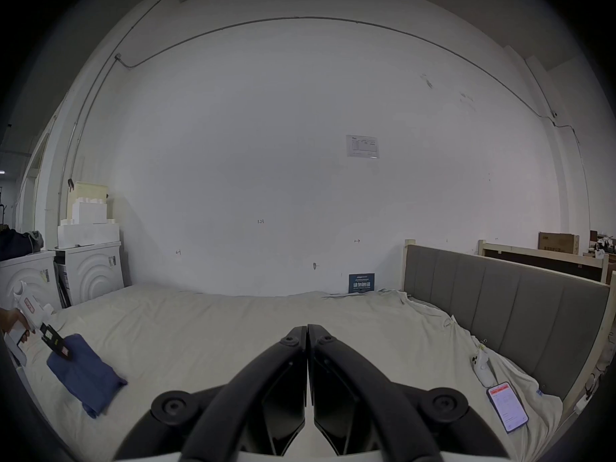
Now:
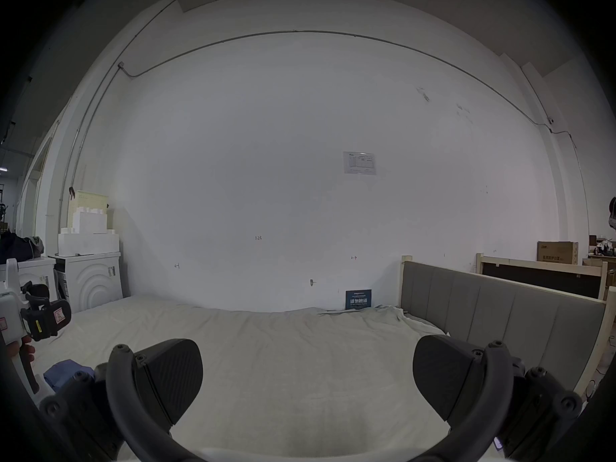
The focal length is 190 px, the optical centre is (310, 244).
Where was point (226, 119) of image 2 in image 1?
[227, 104]
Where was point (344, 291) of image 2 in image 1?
[348, 275]
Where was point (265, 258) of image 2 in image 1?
[267, 241]
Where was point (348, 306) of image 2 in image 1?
[352, 290]
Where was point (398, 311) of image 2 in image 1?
[402, 295]
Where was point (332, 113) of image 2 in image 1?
[334, 98]
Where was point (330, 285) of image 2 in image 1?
[333, 268]
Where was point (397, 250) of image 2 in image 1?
[400, 235]
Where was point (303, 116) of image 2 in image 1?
[305, 100]
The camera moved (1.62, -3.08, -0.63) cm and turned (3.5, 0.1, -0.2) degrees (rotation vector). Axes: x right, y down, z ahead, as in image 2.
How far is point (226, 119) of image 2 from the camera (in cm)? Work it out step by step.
Match in image 1: (227, 104)
Lens distortion: too large to triangulate
Depth by eye: about 113.4 cm
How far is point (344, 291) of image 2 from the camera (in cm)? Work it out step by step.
Match in image 1: (348, 275)
Lens distortion: small
Corrected for the turn = (348, 275) rotated by (-3.5, -0.1, 0.2) degrees = (348, 287)
Shift in x = 348 - 344 = 4 px, too small to triangulate
Depth by eye: about 119.5 cm
